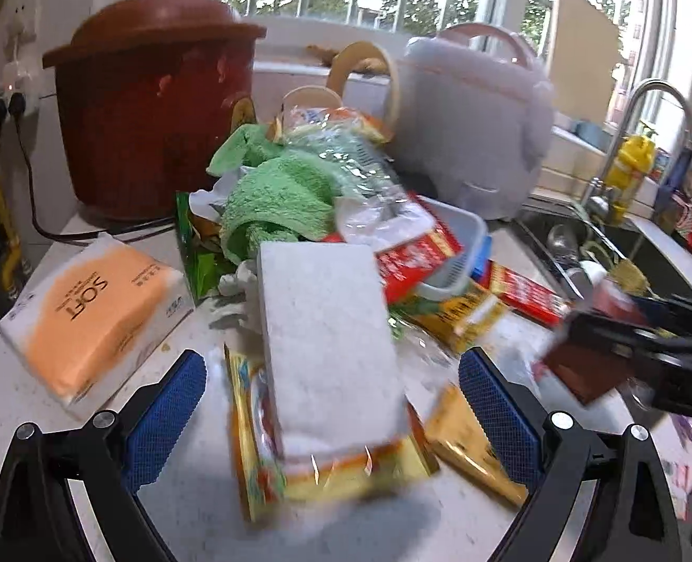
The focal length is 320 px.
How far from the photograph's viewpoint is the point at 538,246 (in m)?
0.357

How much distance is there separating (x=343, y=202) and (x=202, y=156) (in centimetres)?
13.9

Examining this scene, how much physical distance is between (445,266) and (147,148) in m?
0.250

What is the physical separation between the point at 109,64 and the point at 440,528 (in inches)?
14.38

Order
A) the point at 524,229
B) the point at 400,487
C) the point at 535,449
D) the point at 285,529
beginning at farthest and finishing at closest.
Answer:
the point at 524,229 → the point at 400,487 → the point at 285,529 → the point at 535,449

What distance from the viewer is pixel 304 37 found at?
1.368 ft

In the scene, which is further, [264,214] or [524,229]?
[524,229]

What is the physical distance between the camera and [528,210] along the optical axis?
464 mm

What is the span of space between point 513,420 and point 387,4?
2.321 ft

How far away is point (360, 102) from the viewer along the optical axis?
41.4 cm

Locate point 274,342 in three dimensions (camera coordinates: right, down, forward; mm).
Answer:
(-30, 26, 133)

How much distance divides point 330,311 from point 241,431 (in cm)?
7.3

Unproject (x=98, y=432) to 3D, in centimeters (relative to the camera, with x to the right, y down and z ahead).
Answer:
(-6.0, 3.8, 5.6)

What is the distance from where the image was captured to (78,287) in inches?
5.65

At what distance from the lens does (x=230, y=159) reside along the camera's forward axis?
240mm

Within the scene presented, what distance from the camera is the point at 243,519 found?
119 millimetres

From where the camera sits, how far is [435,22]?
1.630 ft

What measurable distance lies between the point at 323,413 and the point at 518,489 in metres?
0.120

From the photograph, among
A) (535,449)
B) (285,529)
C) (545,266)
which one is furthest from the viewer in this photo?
(545,266)

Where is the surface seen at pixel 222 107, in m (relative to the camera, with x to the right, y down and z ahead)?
(-0.104, -0.147, 0.232)

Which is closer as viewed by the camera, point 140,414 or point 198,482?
point 140,414

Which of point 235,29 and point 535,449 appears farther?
point 235,29

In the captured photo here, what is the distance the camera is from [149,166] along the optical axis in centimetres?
22.1
